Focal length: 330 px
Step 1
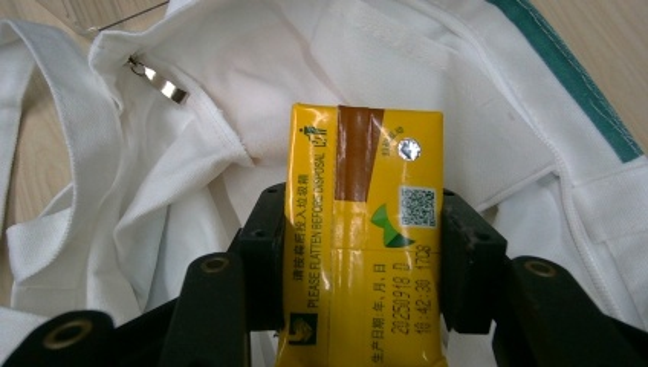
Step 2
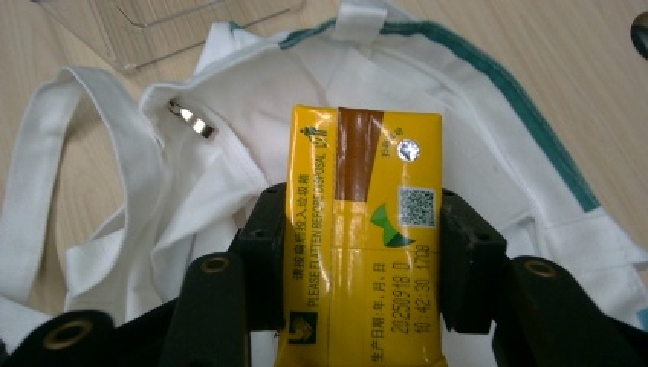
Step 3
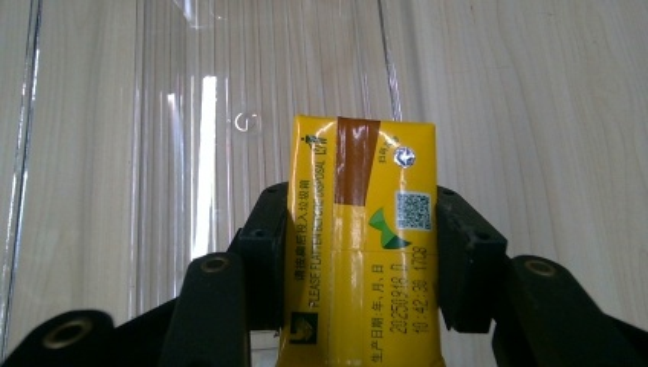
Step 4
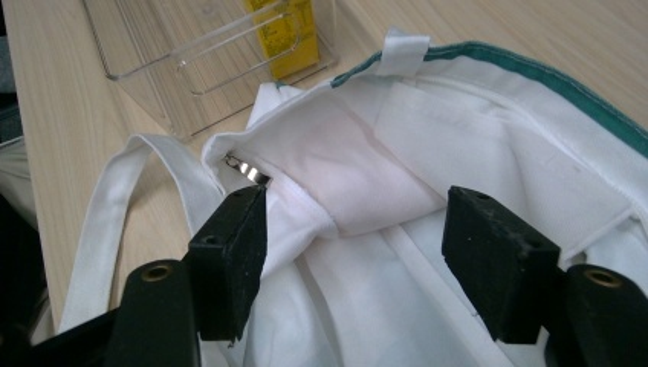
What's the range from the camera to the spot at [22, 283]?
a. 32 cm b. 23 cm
a. 32 cm
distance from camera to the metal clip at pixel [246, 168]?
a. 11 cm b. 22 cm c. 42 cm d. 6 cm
b. 22 cm
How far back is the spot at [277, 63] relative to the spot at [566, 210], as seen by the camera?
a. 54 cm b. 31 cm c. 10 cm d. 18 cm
c. 10 cm
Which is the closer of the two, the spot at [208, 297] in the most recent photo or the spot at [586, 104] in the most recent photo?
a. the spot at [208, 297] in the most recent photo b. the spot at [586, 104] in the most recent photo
a. the spot at [208, 297] in the most recent photo
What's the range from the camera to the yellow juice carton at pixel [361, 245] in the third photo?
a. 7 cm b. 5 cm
a. 7 cm
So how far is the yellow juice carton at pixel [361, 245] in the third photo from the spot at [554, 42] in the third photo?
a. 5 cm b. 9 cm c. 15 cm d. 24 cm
d. 24 cm
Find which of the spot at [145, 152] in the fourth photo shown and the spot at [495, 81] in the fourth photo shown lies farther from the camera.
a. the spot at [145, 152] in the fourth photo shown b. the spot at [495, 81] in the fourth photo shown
a. the spot at [145, 152] in the fourth photo shown
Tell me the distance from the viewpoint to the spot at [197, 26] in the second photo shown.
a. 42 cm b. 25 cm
b. 25 cm
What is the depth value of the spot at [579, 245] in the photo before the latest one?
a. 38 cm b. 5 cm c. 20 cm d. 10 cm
c. 20 cm
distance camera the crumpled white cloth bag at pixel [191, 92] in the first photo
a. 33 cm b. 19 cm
b. 19 cm
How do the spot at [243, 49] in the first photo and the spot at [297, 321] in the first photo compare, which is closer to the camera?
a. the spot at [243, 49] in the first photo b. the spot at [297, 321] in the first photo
b. the spot at [297, 321] in the first photo
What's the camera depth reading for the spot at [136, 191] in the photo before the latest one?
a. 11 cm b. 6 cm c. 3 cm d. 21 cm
d. 21 cm
